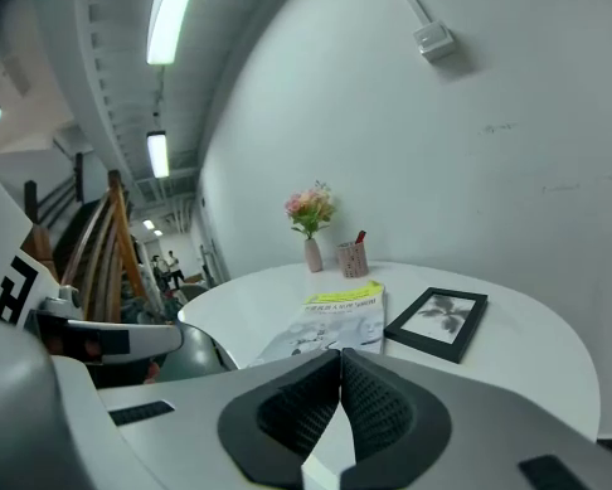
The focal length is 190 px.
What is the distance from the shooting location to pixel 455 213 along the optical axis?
0.394 meters

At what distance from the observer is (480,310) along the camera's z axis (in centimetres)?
20.5

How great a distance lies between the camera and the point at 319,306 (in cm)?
38.9

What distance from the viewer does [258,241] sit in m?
1.478

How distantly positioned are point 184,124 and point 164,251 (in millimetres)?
2685

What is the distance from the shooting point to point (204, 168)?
8.625 feet

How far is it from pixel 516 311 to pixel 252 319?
1.774 ft

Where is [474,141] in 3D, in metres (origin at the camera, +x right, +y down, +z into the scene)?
(0.378, -0.254, 0.315)

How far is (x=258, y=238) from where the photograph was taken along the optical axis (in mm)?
1466

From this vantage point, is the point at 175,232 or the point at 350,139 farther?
the point at 175,232

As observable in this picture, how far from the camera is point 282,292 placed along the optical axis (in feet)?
1.951

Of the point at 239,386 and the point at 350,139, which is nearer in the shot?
the point at 239,386

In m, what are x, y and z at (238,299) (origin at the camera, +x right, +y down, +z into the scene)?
(-0.241, 0.187, 0.659)

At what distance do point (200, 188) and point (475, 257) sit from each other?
375.1 centimetres

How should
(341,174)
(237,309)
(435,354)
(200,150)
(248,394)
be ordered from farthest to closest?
(200,150)
(341,174)
(237,309)
(435,354)
(248,394)

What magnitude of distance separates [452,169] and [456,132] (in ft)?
0.305

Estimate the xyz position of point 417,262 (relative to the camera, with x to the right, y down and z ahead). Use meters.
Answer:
(0.333, 0.051, 0.511)

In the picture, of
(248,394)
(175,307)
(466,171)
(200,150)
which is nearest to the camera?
(248,394)

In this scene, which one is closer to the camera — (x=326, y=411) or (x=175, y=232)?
(x=326, y=411)

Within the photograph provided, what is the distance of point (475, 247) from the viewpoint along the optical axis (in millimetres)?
366

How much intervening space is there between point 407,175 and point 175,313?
169.59 inches

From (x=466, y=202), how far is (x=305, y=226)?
1.673 ft

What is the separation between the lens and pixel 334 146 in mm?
669
